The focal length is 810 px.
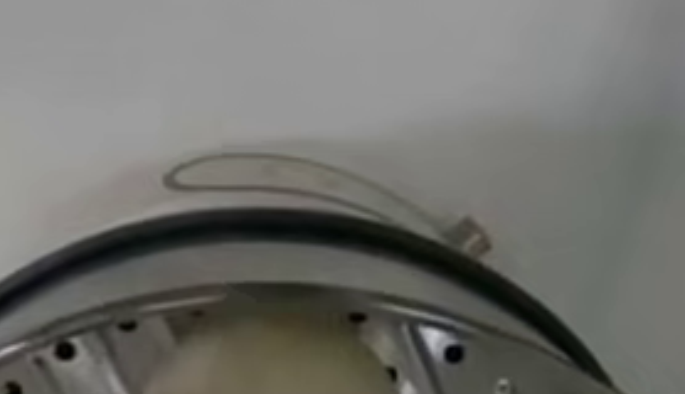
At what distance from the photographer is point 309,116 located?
397mm

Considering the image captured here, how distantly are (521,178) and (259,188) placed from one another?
13.5 centimetres

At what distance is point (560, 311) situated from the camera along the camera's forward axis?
44.5 centimetres

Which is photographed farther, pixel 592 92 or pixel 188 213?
pixel 592 92

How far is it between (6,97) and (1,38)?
0.027 m

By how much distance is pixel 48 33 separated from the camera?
14.37 inches

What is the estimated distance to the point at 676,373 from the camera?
1.531ft

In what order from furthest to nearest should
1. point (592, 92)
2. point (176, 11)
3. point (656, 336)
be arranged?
point (656, 336), point (592, 92), point (176, 11)

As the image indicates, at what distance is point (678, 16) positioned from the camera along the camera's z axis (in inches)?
16.50

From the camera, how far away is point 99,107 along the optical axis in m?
0.377

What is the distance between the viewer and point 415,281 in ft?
0.787

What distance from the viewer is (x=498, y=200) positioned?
425 mm

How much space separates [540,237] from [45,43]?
265mm

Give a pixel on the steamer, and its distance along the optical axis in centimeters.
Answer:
(48, 380), 25.6 centimeters

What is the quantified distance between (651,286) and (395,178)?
0.505ft

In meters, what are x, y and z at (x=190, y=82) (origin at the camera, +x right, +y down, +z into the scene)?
(-0.073, -0.054, 0.383)

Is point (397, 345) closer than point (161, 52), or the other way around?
point (397, 345)

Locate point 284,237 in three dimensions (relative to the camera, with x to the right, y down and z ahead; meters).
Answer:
(-0.019, 0.013, 0.251)
